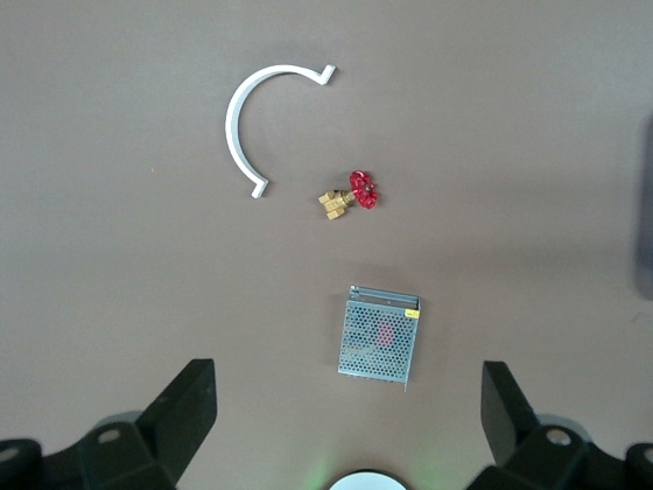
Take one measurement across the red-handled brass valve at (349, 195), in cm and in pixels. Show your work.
True span ≈ 7.1 cm
Opposite edges: (325, 208), (373, 184)
Span in pixels = √((373 − 325)² + (208 − 184)²) = 54 px
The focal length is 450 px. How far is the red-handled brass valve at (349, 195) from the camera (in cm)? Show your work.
Depth = focal length × true span / span in pixels = 450 × 7.1 / 54 = 59.2 cm
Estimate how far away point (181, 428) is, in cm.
12.5
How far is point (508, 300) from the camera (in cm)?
63.4
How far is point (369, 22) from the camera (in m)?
0.571
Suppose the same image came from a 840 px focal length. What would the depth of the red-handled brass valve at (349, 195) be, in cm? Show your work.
Depth = focal length × true span / span in pixels = 840 × 7.1 / 54 = 110.4 cm
